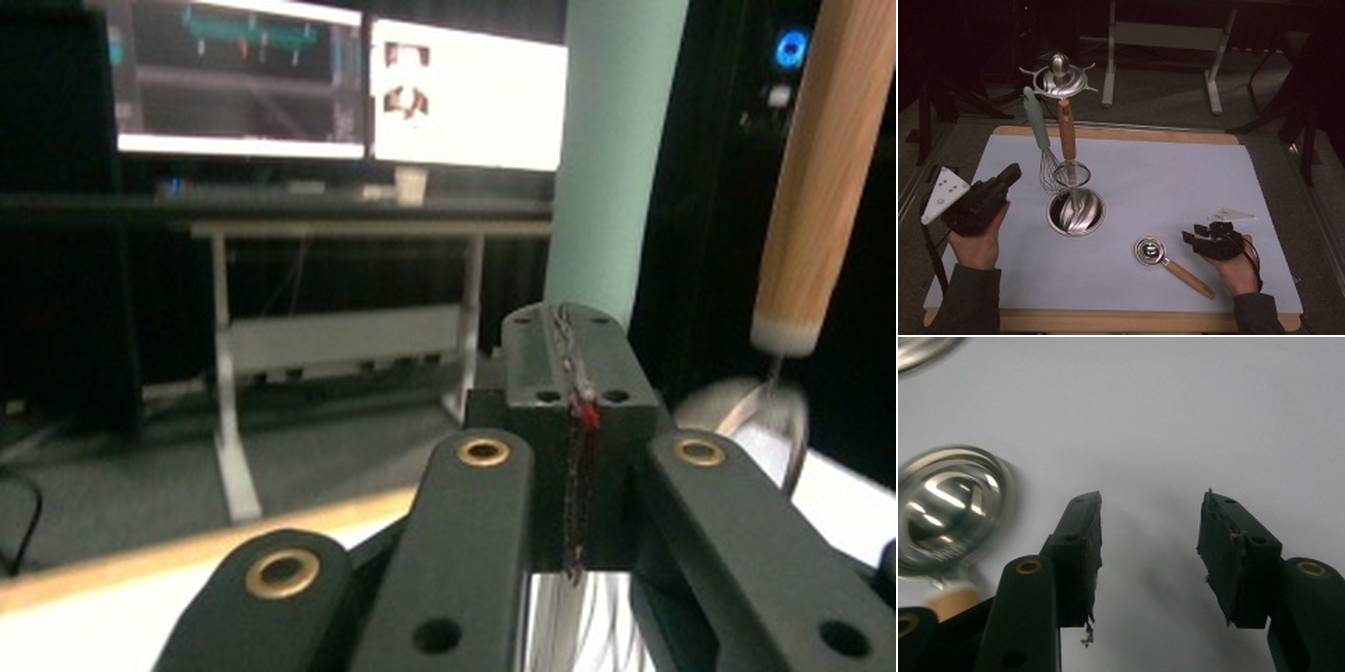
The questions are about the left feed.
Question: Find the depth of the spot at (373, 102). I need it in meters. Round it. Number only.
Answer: 1.59

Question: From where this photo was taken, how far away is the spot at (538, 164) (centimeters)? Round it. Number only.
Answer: 183

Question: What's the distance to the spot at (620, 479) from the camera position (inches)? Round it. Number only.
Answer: 3

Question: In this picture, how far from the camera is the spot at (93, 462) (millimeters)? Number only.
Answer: 1710

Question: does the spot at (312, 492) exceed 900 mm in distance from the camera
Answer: Yes.

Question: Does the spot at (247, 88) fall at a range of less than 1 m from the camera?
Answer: No.

